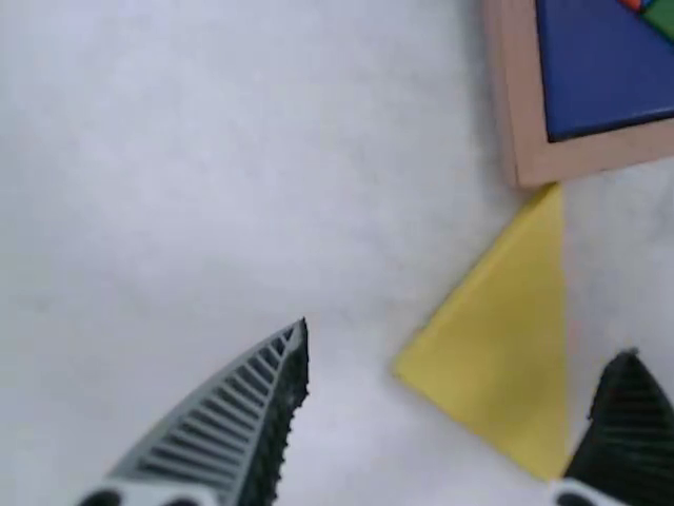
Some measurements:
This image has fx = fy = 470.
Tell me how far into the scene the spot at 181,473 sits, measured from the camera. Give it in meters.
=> Approx. 0.081 meters.
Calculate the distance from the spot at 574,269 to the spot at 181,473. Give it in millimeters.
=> Approx. 115 millimeters.
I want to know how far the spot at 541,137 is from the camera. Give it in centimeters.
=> Approx. 12.7 centimeters.
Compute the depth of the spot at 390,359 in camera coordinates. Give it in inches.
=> Approx. 5.6 inches.
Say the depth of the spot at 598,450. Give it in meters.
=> Approx. 0.086 meters.
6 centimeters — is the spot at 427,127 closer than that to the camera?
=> No.
